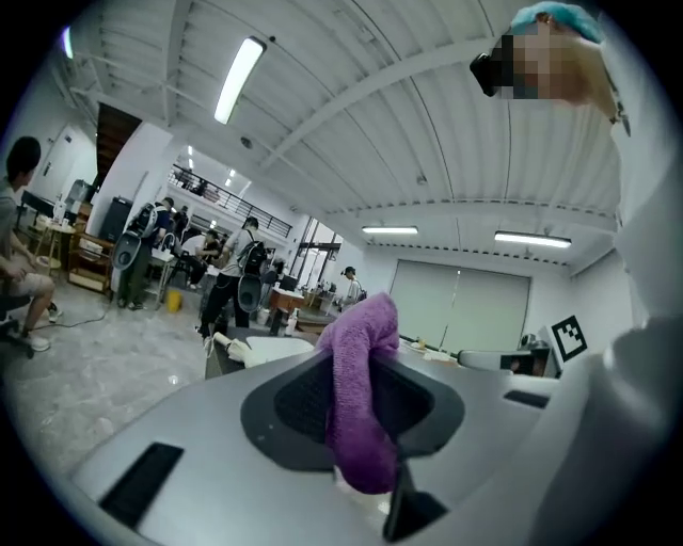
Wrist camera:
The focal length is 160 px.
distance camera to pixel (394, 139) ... 1468 mm
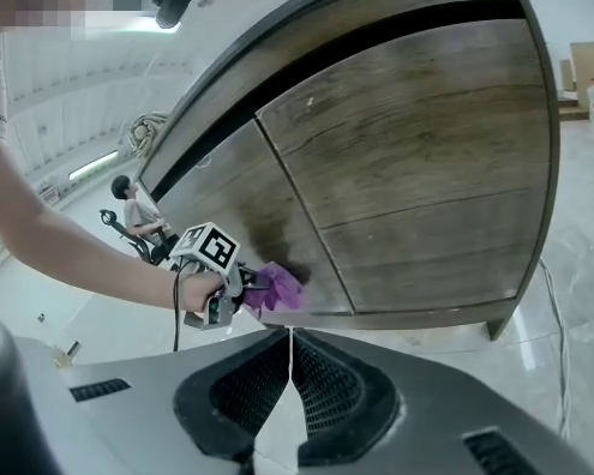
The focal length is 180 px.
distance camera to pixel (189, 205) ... 362 mm
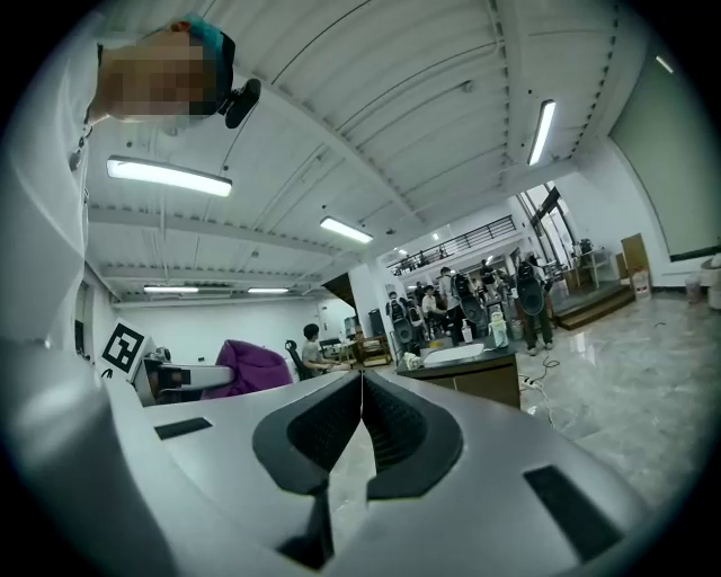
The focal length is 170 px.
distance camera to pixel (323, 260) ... 4399 mm
